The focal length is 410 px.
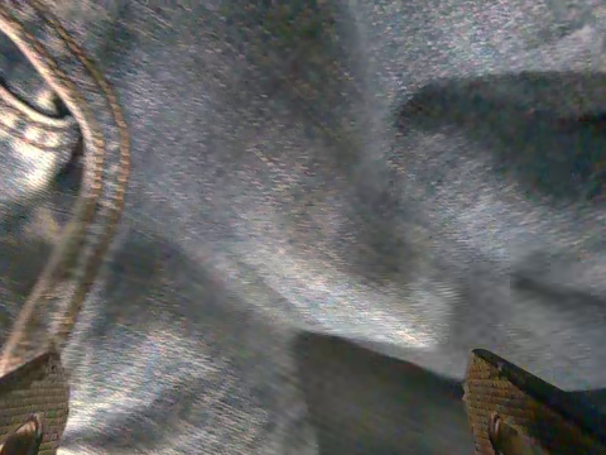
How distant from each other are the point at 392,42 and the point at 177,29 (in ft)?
0.191

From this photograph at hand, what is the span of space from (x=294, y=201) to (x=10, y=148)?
0.281 feet

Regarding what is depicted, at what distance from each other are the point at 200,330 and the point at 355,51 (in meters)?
0.106

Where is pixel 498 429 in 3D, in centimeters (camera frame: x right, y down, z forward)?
(4.0, 4.1, 8.7)

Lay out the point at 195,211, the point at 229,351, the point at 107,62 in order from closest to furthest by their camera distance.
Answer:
1. the point at 107,62
2. the point at 195,211
3. the point at 229,351

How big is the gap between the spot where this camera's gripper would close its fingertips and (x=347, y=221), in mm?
58

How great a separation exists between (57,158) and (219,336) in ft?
0.265

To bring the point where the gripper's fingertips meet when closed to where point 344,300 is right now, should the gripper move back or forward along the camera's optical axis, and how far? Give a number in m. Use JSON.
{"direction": "forward", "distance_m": 0.050}

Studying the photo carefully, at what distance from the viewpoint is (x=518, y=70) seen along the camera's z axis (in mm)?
121

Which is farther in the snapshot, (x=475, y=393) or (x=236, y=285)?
(x=236, y=285)

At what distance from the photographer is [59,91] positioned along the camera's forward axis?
0.356ft

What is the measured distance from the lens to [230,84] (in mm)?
114

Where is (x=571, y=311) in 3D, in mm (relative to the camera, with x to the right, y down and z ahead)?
(98, 31, 158)

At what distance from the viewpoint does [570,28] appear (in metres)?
0.117

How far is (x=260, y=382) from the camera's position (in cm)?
15.9

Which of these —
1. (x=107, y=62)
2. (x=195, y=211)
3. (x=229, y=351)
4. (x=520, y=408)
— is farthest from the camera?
(x=229, y=351)

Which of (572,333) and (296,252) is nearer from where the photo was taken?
(296,252)

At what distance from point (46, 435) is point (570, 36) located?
0.164 metres

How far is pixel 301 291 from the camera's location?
14.2 centimetres

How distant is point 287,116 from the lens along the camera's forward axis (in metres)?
0.119

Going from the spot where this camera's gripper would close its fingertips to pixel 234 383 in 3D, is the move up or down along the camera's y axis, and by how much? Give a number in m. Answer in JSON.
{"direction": "down", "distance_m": 0.026}

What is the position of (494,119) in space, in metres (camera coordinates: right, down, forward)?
(0.057, -0.032, 0.127)

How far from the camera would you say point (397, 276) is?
14.5 cm

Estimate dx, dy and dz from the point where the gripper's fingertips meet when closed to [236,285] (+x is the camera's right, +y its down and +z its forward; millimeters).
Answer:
(-14, -14, 46)

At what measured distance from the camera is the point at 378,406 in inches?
6.72

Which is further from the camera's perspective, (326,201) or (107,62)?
(326,201)

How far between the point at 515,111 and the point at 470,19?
0.031m
